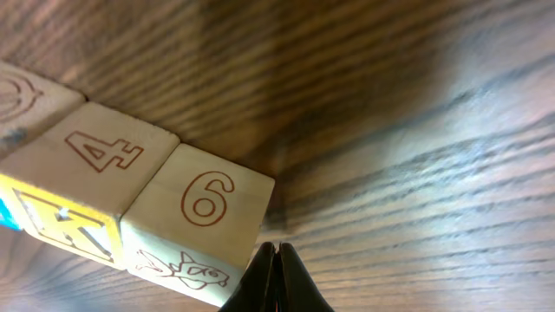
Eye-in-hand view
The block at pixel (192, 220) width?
3.3 cm
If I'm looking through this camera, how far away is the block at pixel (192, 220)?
7.3 cm
